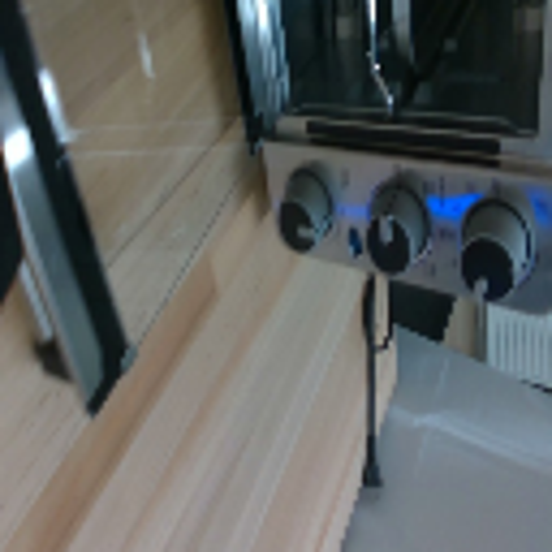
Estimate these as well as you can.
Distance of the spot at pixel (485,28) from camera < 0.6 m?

Yes.

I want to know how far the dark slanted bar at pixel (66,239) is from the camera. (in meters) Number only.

0.215

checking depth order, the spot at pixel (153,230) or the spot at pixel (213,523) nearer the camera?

spot at pixel (153,230)

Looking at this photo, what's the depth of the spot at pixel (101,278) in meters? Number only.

0.234

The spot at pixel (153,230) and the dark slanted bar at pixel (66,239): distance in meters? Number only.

0.098

